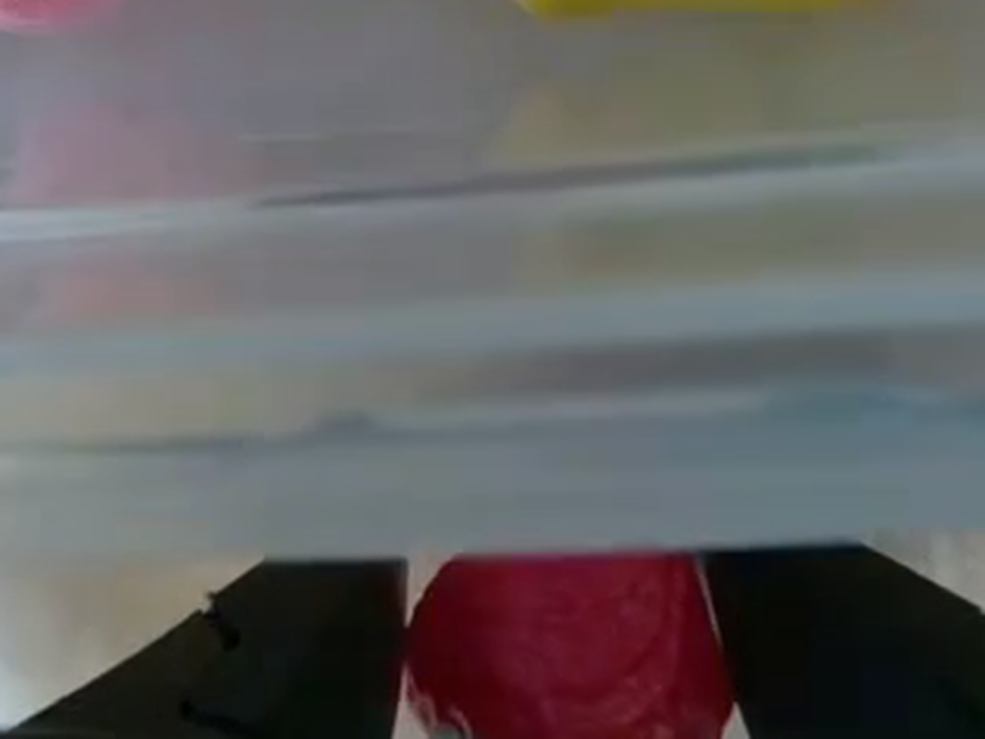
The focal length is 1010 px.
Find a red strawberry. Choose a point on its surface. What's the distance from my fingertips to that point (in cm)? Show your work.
Where the fingertips would meet: pixel (565, 527), depth ≈ 11.0 cm
Red strawberry: pixel (563, 647), depth ≈ 8.8 cm
Ahead = object depth − fingertip depth = 8.8 − 11.0 = -2.2 cm
Right of the fingertips ≈ -0.2 cm
Down from the fingertips ≈ 0.7 cm
Straight-line distance = √(ahead² + right² + down²) = √((-2.2)² + (-0.2)² + 0.7²) = 2.3 cm
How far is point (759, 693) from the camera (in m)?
0.090
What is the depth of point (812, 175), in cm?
10.1
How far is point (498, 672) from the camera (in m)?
0.088
